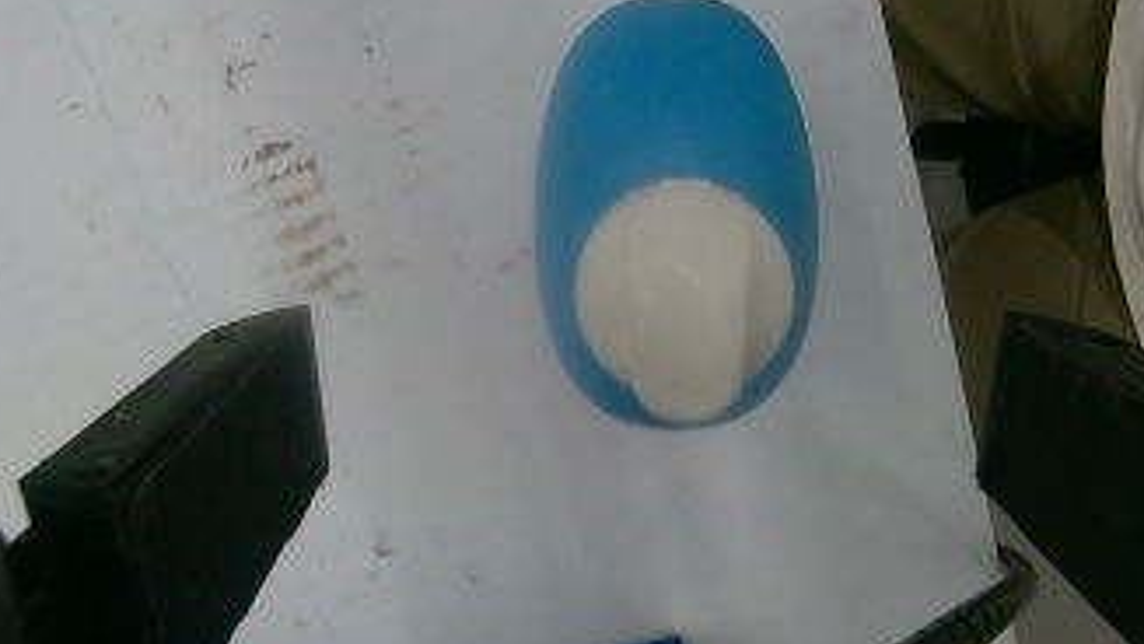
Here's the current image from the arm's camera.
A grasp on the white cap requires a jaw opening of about 0.034 meters.
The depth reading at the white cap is 0.110 meters.
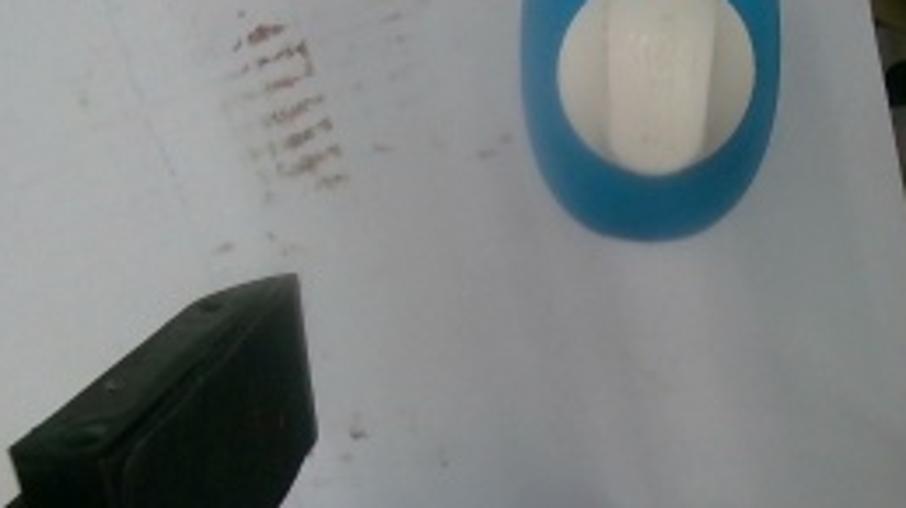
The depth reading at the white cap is 0.122 meters.
